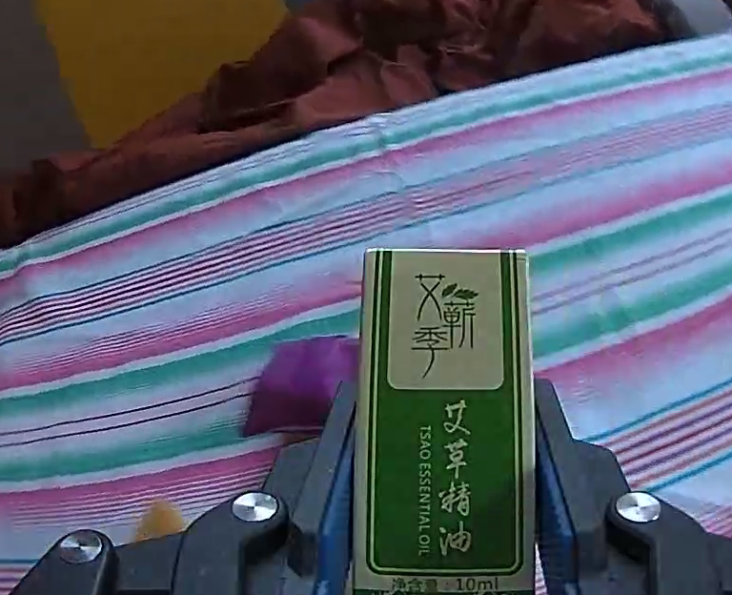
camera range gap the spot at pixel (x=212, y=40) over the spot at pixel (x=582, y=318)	55.4 centimeters
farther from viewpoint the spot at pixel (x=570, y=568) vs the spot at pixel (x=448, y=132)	the spot at pixel (x=448, y=132)
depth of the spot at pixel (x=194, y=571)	7.0 centimeters
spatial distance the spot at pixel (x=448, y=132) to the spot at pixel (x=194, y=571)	34.6 centimeters
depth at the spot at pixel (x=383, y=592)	9.1 centimeters
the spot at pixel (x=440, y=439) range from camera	9.9 centimeters
